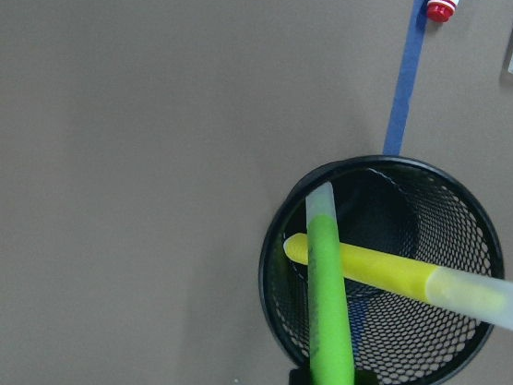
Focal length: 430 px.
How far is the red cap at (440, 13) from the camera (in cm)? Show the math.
True size ≈ 1.3 cm
Edge pixels: (427, 8), (449, 17)
Size in the image = √((449 − 427)² + (17 − 8)²) = 24 px
Depth = focal length × true size ÷ size in the image = 430 × 1.3 ÷ 24 = 23.3 cm
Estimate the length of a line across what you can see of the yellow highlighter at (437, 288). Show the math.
True size ≈ 1.3 cm
Edge pixels: (434, 304), (442, 266)
Size in the image = √((442 − 434)² + (304 − 266)²) = 39 px
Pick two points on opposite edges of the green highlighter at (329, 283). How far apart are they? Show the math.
True size ≈ 1.4 cm
Edge pixels: (308, 285), (343, 283)
Size in the image = √((343 − 308)² + (285 − 283)²) = 35 px
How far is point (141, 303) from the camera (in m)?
0.251
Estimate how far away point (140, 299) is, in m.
0.251
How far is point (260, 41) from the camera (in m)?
0.249
